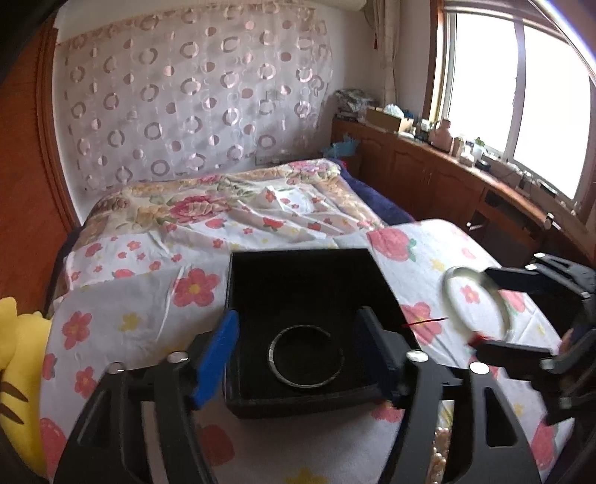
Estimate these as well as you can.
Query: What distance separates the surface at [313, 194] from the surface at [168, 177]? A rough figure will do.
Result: 1.3m
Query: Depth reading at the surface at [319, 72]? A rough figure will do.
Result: 1.5m
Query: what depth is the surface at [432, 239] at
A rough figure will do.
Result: 0.3m
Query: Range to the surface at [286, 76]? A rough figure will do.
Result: 1.5m
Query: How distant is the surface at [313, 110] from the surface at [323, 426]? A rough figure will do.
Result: 2.1m
